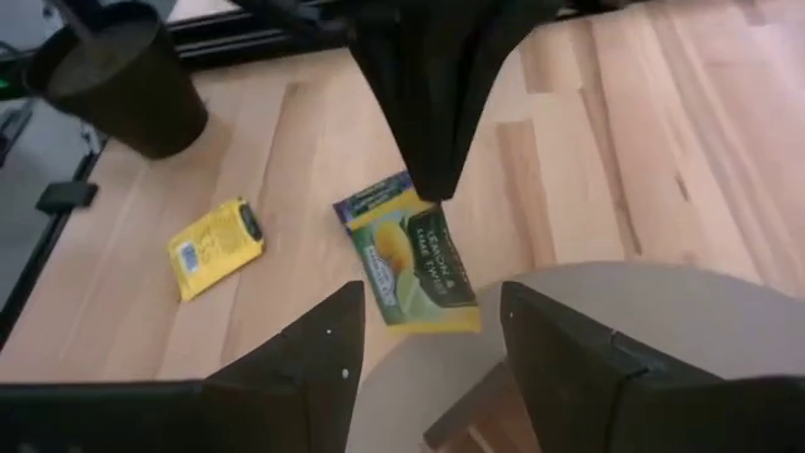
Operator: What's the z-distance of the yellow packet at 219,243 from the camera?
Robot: 12.7 in
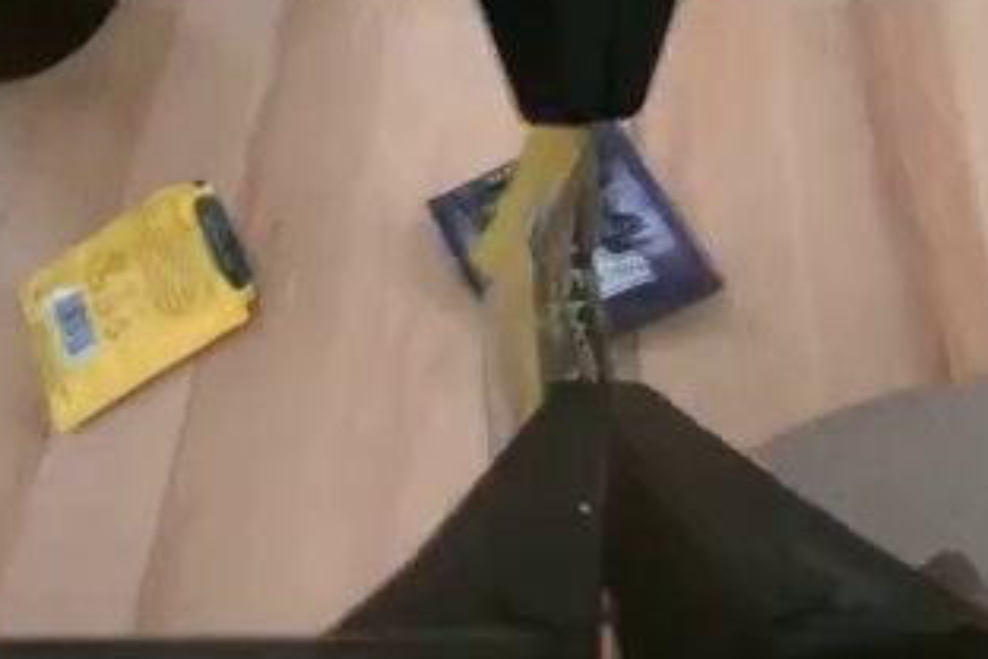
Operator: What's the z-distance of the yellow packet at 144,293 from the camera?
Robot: 13.0 in
